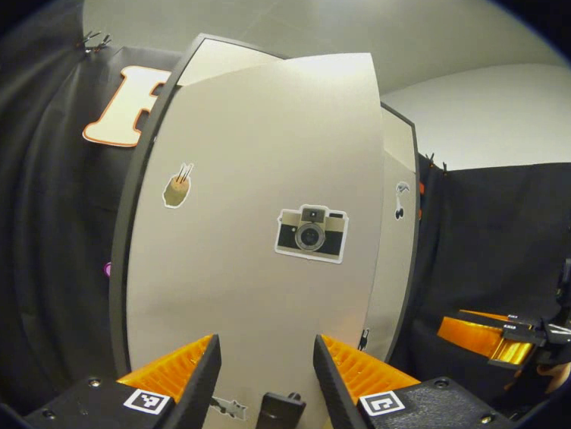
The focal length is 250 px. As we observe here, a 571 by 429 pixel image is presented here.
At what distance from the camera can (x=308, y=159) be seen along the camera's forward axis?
17.8cm

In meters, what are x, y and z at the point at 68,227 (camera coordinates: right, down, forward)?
(-0.507, 0.023, 0.397)

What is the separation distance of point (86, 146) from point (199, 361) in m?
0.604

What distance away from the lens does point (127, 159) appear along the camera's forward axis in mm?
461

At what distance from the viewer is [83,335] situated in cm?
38.5

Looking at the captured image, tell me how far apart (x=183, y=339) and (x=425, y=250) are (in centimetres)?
117.1

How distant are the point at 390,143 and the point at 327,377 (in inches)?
18.39

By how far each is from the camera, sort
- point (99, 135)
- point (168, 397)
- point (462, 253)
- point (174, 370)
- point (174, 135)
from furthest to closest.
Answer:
1. point (462, 253)
2. point (99, 135)
3. point (174, 135)
4. point (174, 370)
5. point (168, 397)

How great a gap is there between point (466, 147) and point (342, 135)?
202.0 centimetres

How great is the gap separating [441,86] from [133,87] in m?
2.148

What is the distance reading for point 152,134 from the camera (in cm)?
24.3

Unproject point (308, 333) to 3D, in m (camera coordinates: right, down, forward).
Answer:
(0.017, 0.094, 0.149)

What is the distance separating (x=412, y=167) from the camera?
46.0cm

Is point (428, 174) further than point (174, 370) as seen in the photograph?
Yes

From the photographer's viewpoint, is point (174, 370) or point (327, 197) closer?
point (174, 370)

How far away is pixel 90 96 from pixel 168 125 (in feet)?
1.542

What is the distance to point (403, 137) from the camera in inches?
18.27

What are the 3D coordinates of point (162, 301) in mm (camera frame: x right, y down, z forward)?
(-116, 93, 195)

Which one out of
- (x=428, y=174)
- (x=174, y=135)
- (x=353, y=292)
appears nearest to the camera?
(x=353, y=292)

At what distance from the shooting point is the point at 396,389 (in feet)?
0.204

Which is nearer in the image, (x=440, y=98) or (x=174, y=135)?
(x=174, y=135)

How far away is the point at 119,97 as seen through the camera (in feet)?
1.462

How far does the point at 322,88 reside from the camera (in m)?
0.187
